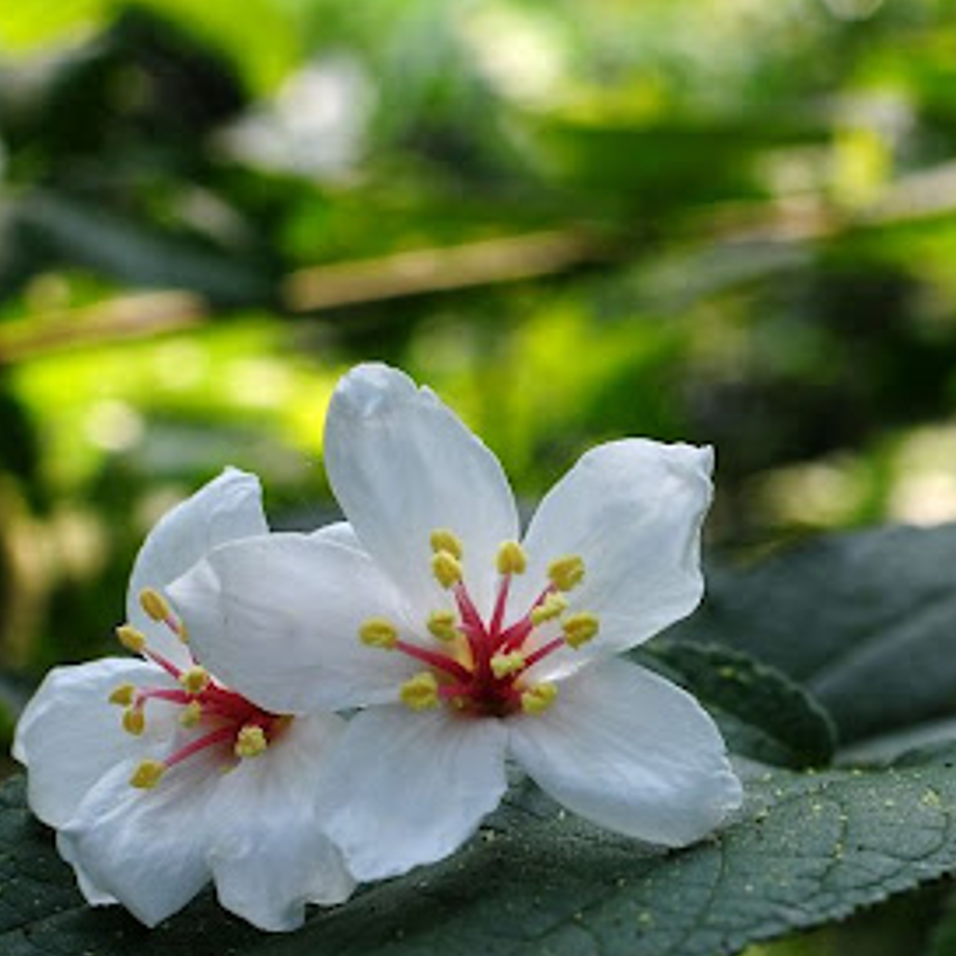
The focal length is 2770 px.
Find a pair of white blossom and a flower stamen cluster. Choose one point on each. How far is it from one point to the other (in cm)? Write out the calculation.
Pair of white blossom: pixel (379, 674), depth ~ 25.4 cm
Flower stamen cluster: pixel (492, 642), depth ~ 25.8 cm
Difference across the image ~ 1.0 cm
Depth difference = 25.8 - 25.4 = 0.4 cm
Total distance = sqrt(difference across the image**2 + depth difference**2) = sqrt(1.0**2 + 0.4**2) = 1.1 cm
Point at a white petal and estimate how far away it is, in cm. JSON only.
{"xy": [295, 625], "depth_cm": 25.1}
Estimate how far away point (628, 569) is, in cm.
25.8
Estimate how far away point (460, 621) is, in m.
0.26
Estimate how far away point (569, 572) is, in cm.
25.7
